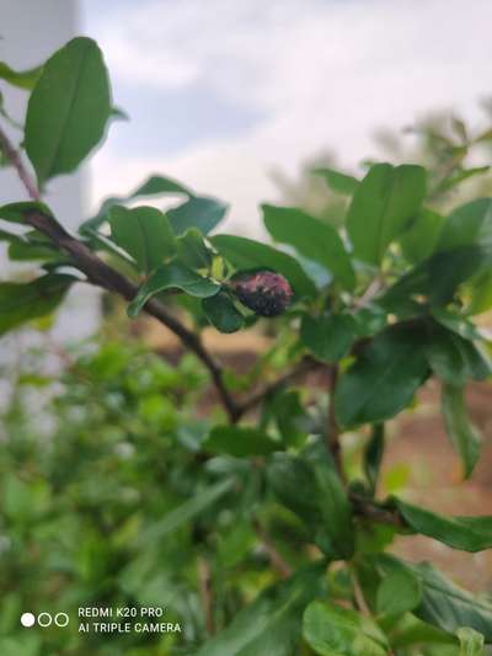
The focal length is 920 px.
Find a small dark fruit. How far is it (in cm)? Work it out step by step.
Pixel: (262, 292)
Endpoints: (230, 282), (289, 300)
Size in the image = √((289 − 230)² + (300 − 282)²) = 62 px
Actual size ≈ 1.4 cm
Distance from the camera = focal length × actual size / size in the image = 920 × 1.4 / 62 = 20.8 cm
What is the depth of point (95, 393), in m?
0.373
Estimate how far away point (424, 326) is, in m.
0.259
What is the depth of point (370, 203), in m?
0.247
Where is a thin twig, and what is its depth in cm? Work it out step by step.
Pixel: (333, 426)
Endpoints: (331, 367), (343, 480)
Size in the image = √((343 − 331)² + (480 − 367)²) = 114 px
Actual size ≈ 3.4 cm
Distance from the camera = focal length × actual size / size in the image = 920 × 3.4 / 114 = 27.4 cm
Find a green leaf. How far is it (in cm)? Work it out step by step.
Pixel: (68, 108)
Endpoints: (42, 185), (89, 38)
Size in the image = √((89 − 42)² + (185 − 38)²) = 154 px
Actual size ≈ 3.8 cm
Distance from the camera = focal length × actual size / size in the image = 920 × 3.8 / 154 = 22.7 cm
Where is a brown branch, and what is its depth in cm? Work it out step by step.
Pixel: (278, 384)
Endpoints: (238, 410), (316, 361)
Size in the image = √((316 − 238)² + (410 − 361)²) = 92 px
Actual size ≈ 3.1 cm
Distance from the camera = focal length × actual size / size in the image = 920 × 3.1 / 92 = 31.0 cm
